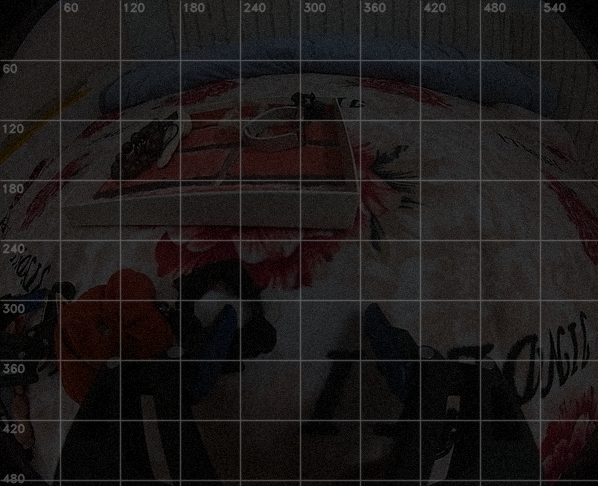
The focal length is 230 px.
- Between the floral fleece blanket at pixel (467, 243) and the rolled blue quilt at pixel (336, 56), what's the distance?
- 0.688 m.
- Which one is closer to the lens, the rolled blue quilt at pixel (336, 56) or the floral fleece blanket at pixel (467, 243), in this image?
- The floral fleece blanket.
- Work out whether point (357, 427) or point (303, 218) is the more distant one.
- Point (303, 218).
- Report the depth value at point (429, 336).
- 0.112 m.
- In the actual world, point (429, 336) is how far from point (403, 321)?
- 0.019 m.
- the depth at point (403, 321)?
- 0.121 m.
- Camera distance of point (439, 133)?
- 0.272 m.
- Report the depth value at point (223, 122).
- 0.256 m.
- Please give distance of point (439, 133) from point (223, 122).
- 0.310 m.
